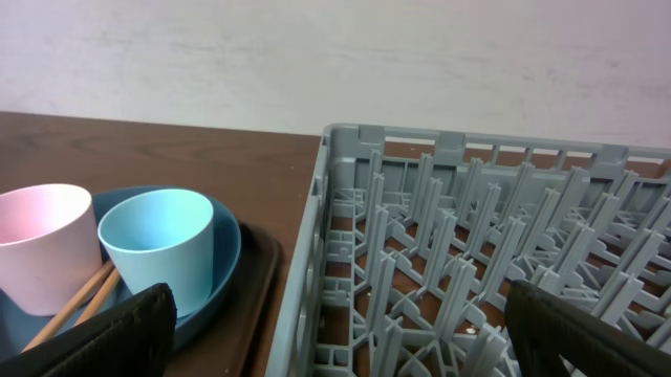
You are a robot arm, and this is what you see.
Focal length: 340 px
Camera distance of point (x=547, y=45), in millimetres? approx. 519 mm
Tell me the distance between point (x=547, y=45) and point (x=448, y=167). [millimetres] approx. 294 mm
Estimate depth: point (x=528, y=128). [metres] approx. 0.588 m
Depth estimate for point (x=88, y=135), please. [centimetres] approx. 56.5 cm
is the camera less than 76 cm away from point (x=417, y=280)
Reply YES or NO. YES
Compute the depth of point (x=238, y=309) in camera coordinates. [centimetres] approx. 28.2 cm
